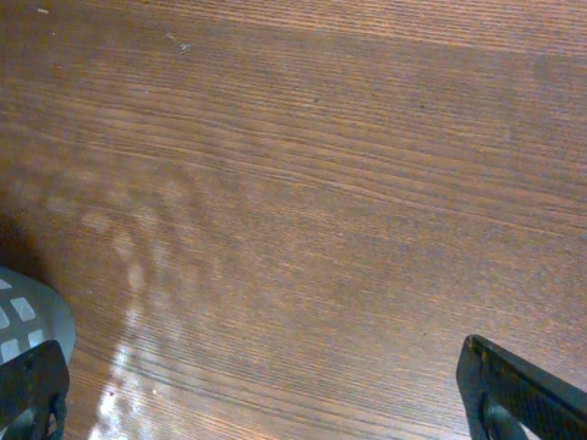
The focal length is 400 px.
Which is at less depth: the spot at pixel x=28, y=358 or the spot at pixel x=479, y=23? Answer in JSON.
=> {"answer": "spot at pixel x=28, y=358"}
How far is the spot at pixel x=163, y=221 away from the spot at pixel x=373, y=336? Answer in centimetres. A rough figure will do. Answer in JSON.
=> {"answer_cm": 17}
In this image, is the spot at pixel x=163, y=221 over 70 cm away from the camera? Answer in JSON.
=> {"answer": false}
Looking at this photo, what's the depth of the spot at pixel x=48, y=91? Answer in centimetres. A rough figure will do. Answer in JSON.
=> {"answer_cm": 30}
How far are the spot at pixel x=28, y=358 and the spot at pixel x=86, y=286 from each other? Answer in centimetres. A rough figure will do. Answer in JSON.
=> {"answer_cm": 25}
Distance from the spot at pixel x=479, y=23 to the spot at pixel x=48, y=91? Answer in centimetres. A rough figure will do. Answer in JSON.
=> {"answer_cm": 31}
Are the camera and the spot at pixel x=373, y=336 separated by more than 40 cm? Answer in JSON.
=> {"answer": false}
